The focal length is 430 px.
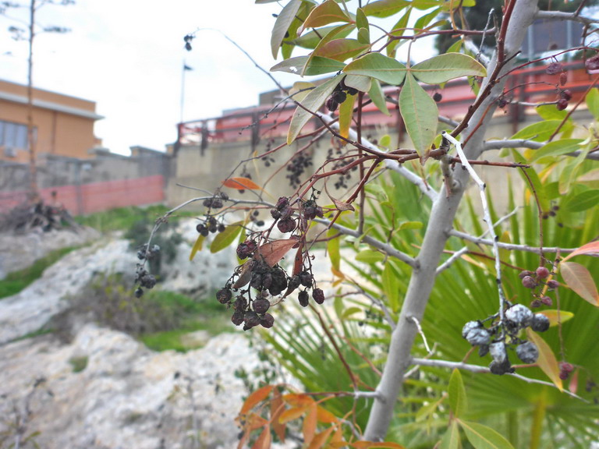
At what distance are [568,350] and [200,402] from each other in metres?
2.45

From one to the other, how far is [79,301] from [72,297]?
0.20 metres

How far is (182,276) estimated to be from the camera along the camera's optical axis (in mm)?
5492

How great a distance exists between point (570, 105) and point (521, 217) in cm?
286

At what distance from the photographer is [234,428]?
2.64 m

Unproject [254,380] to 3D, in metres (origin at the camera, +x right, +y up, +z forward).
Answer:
(-0.33, -1.14, 3.13)

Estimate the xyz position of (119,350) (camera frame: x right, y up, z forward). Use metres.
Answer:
(-1.51, -1.06, 3.58)

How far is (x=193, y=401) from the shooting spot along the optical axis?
2.46 m

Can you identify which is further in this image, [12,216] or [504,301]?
[12,216]

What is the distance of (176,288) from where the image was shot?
208 inches

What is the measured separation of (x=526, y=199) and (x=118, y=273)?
4.84 meters

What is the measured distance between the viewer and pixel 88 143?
14.0 meters

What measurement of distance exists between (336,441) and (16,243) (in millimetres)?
7352

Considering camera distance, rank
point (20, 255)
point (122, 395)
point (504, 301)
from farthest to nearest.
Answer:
1. point (20, 255)
2. point (122, 395)
3. point (504, 301)

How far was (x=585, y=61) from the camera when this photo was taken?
0.58m

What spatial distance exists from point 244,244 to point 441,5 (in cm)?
52

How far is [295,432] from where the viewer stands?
7.75 feet

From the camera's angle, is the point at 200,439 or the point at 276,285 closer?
the point at 276,285

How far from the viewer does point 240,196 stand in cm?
499

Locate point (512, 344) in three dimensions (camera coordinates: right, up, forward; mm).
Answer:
(184, -103, 366)

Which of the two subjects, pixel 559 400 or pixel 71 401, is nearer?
pixel 559 400

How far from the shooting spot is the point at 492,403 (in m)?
1.14

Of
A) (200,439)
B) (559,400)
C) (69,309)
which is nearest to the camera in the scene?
(559,400)
